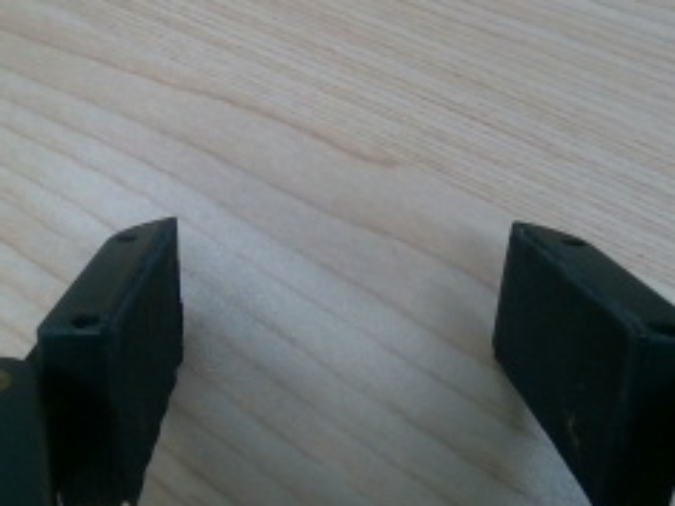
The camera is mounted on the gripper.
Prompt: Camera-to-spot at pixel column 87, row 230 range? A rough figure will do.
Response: 5 in

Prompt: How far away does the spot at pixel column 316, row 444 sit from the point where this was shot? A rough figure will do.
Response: 4 in

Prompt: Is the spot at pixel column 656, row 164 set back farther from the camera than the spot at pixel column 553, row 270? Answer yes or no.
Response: yes

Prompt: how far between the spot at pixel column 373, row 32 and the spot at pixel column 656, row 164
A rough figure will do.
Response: 3 in

